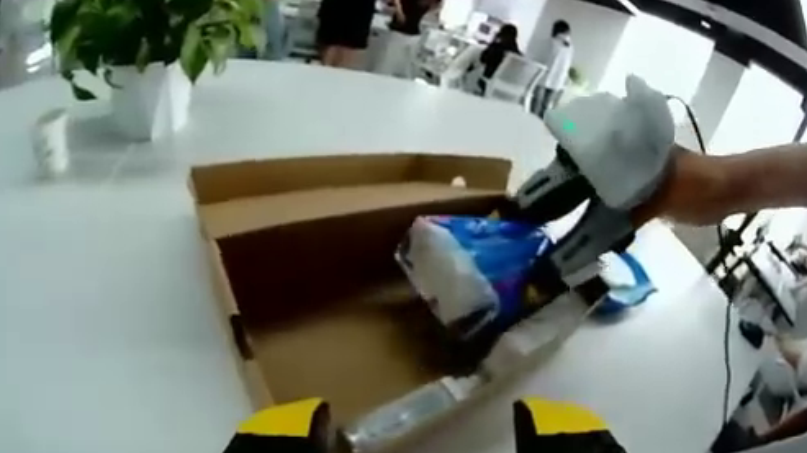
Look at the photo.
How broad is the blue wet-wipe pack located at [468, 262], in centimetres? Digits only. 10.2
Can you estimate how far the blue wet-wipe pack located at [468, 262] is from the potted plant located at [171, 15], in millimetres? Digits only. 446
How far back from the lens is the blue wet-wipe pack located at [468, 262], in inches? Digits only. 9.3
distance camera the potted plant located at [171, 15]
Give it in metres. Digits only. 0.257
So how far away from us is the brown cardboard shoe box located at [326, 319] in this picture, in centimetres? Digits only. 27.2
